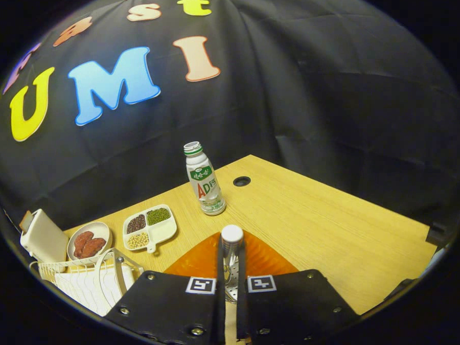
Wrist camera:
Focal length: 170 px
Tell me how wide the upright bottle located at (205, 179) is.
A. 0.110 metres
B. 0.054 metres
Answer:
B
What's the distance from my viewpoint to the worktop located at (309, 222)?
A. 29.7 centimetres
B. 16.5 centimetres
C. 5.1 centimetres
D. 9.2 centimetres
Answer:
A
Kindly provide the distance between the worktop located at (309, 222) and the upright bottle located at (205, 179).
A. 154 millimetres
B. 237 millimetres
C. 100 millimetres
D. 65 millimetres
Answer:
B
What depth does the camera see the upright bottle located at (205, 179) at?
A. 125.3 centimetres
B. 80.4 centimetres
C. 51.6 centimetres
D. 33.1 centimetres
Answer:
D
